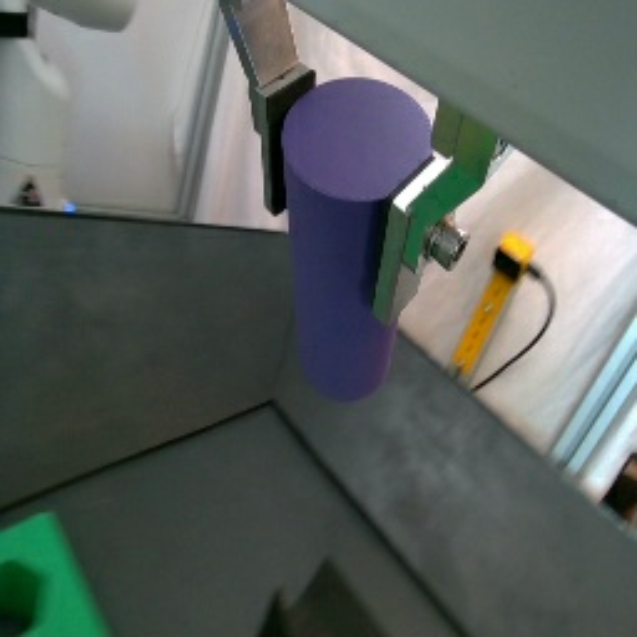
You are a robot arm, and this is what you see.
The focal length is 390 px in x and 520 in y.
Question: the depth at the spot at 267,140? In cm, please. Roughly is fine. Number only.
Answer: 13

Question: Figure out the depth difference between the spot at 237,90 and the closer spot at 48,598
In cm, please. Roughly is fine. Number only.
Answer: 65

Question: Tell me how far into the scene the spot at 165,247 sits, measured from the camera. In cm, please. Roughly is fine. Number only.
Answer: 50

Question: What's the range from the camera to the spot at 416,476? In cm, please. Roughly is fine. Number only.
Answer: 54

